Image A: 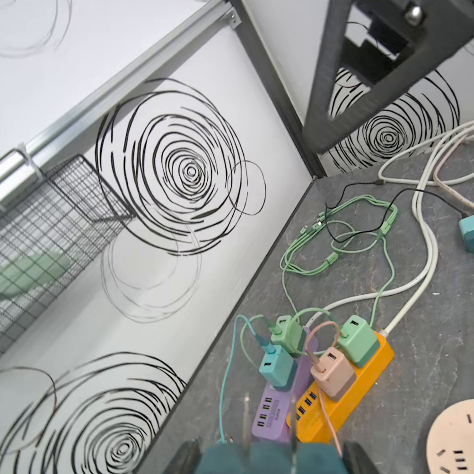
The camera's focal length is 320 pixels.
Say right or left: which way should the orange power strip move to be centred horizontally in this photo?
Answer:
left
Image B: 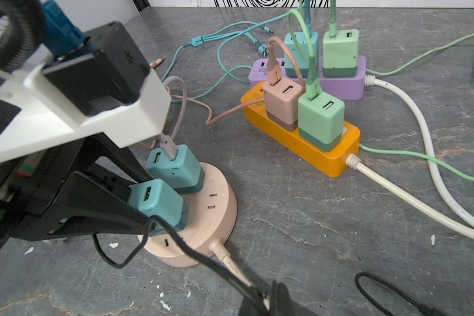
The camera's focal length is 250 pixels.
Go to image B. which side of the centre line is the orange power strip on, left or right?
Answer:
right
